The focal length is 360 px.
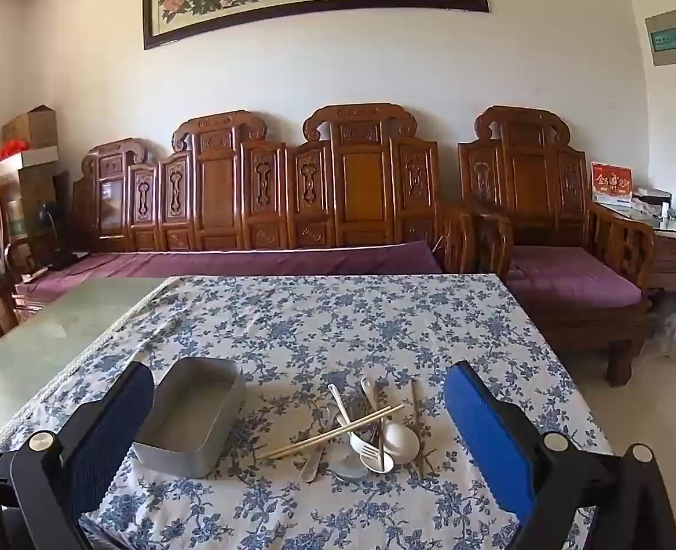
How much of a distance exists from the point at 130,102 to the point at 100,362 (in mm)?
1676

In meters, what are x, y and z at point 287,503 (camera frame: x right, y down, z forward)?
(-0.053, 0.273, 0.360)

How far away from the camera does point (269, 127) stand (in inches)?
63.51

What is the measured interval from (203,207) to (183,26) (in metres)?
1.017

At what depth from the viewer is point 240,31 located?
143.7 centimetres

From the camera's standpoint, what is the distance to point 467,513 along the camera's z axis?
1.080 ft

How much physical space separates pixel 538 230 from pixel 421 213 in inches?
23.14

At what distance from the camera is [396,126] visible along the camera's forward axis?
1516mm

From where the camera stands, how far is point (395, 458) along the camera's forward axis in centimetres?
41.4

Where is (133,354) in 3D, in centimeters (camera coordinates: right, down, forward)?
(-42.0, 16.8, 64.2)

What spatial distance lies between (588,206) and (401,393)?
1.524 meters

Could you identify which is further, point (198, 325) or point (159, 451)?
point (198, 325)

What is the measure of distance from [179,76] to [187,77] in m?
0.047

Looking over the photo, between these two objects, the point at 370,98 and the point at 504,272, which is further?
the point at 370,98

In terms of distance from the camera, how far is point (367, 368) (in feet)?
2.015

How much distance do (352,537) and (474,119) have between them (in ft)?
5.517

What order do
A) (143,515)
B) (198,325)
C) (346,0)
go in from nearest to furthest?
(143,515), (198,325), (346,0)

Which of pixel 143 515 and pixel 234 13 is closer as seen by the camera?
pixel 143 515

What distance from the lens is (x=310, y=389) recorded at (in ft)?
1.861

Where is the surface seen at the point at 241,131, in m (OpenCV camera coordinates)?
(-0.459, -0.699, 1.592)

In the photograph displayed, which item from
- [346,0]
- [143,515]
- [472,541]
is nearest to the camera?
[472,541]

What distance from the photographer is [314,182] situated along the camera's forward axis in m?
1.605

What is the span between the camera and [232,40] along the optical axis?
1.458 metres
